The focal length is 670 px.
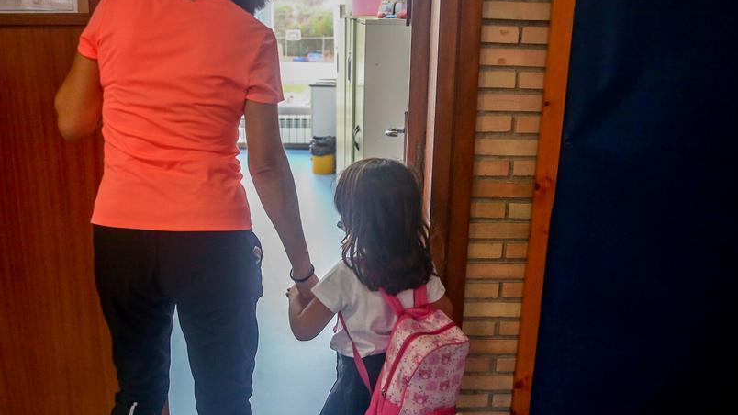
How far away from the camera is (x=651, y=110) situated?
65.9 inches

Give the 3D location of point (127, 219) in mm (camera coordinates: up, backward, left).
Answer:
(-27, -1423, 524)

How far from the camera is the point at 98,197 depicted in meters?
1.48

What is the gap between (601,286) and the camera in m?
1.79

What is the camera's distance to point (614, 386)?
1.89 meters

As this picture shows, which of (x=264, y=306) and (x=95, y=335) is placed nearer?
(x=95, y=335)

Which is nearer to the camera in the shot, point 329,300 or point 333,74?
point 329,300

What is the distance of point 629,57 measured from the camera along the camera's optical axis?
1638 millimetres

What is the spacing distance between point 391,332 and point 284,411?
3.56ft

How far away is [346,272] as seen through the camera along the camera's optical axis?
5.28ft

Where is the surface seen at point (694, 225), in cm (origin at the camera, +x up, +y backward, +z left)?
(-5, -177, -85)

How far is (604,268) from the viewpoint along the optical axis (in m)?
1.78

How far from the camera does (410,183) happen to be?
5.24 ft

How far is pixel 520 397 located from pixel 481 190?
1.98ft

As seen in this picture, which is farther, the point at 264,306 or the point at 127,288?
the point at 264,306

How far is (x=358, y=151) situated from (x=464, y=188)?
258 centimetres

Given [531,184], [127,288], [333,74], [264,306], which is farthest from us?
[333,74]

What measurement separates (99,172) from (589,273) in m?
1.34

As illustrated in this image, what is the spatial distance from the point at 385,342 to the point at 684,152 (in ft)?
2.93

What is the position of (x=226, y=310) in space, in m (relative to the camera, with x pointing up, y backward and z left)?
(-0.23, -1.49, 0.32)

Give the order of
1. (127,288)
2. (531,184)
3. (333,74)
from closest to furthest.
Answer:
(127,288) → (531,184) → (333,74)

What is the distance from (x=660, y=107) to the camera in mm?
1677

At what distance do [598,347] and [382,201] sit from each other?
77 centimetres
